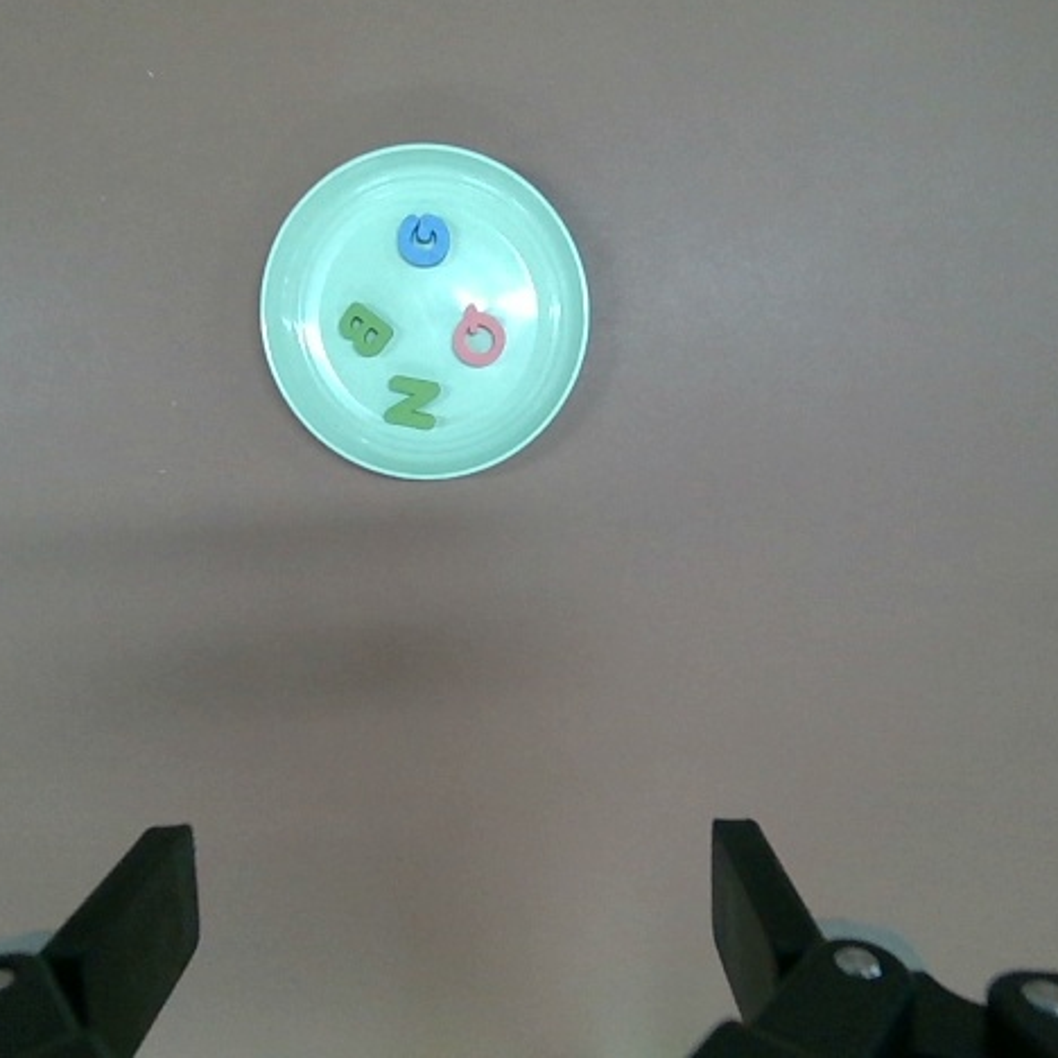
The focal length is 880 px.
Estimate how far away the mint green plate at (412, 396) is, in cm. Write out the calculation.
Physical size ≈ 19.8 cm
Edges: (423, 145), (423, 478)
Apparent size = 478 - 145 = 333 px
Depth = focal length * physical size / apparent size = 880 * 19.8 / 333 = 52.3 cm
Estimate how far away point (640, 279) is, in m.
0.543
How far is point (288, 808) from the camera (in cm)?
59.8
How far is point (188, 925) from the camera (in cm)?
14.5
